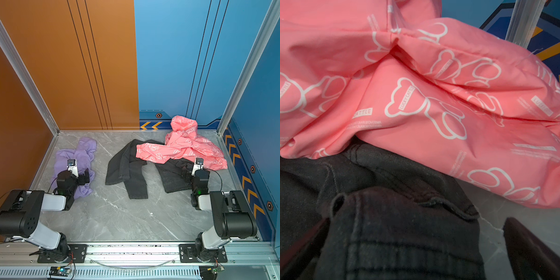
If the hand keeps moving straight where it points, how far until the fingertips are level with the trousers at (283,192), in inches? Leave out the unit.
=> 2.2
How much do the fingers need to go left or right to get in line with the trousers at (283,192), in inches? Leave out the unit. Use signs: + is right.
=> -4.8
